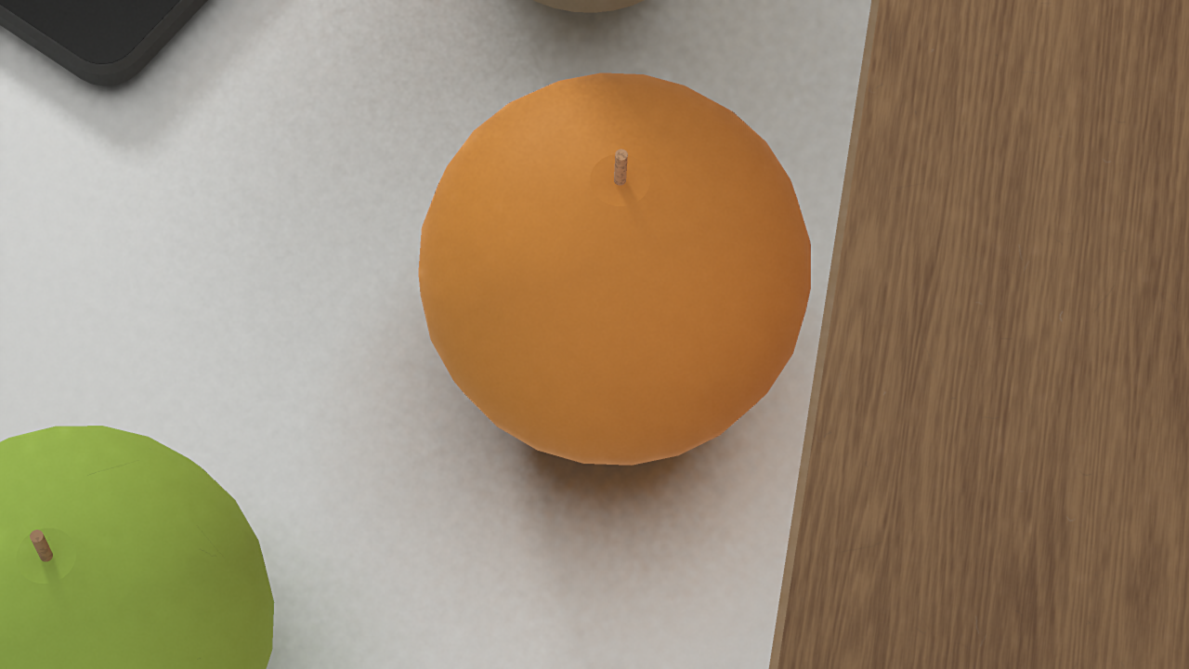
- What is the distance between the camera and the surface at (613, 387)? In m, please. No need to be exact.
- Approx. 0.51m
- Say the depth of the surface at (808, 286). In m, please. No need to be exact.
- Approx. 0.53m
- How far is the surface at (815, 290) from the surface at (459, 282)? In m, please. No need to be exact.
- Approx. 0.10m
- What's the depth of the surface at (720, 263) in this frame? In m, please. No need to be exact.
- Approx. 0.51m
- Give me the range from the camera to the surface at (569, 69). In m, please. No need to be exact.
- Approx. 0.61m
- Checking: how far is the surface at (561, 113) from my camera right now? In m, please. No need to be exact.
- Approx. 0.52m
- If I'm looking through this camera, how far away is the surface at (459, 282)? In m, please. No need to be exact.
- Approx. 0.51m
